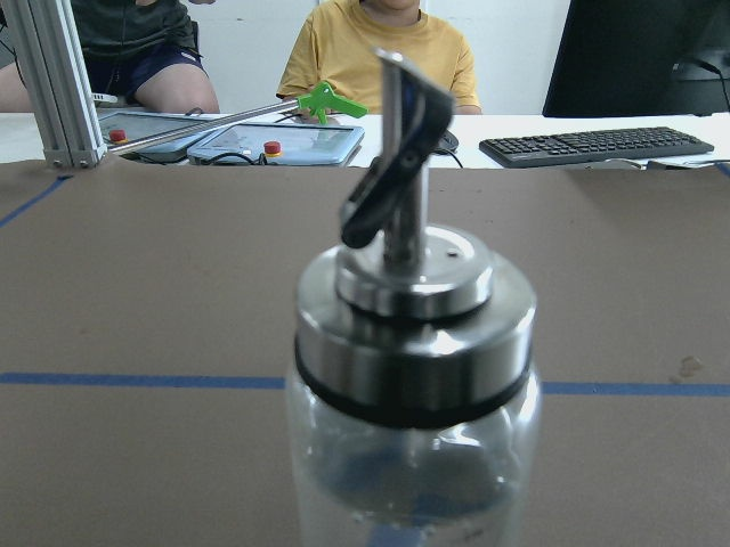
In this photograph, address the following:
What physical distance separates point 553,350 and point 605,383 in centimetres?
3.9

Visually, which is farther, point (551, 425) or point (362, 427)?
point (551, 425)

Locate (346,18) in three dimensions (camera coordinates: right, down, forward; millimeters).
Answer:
(-56, -696, 1448)

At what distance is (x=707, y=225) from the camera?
1.741ft

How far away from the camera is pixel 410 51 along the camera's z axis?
4.722ft

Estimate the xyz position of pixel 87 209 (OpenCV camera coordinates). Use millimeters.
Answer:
(-296, -66, 559)

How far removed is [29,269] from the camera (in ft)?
1.475

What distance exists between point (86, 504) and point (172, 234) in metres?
0.300

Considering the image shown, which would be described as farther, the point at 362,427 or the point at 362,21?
the point at 362,21

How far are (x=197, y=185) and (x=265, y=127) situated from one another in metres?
0.518

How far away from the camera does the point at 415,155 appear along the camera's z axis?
9.4 cm

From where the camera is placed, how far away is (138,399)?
12.44 inches

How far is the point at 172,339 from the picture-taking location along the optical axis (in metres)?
0.367

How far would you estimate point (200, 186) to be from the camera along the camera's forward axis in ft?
2.033

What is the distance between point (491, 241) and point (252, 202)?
260 millimetres

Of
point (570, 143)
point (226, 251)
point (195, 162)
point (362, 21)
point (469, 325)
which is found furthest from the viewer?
point (362, 21)

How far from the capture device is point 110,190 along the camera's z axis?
60.4 centimetres

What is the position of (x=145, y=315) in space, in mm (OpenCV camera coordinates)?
(-164, 32, 391)

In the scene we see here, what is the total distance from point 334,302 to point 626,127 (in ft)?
4.082

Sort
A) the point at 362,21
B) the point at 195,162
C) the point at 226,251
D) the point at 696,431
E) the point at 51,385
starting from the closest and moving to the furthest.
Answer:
the point at 696,431 → the point at 51,385 → the point at 226,251 → the point at 195,162 → the point at 362,21

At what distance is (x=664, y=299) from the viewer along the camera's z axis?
41.4 centimetres

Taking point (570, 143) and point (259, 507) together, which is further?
point (570, 143)

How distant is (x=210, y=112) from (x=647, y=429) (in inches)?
54.37
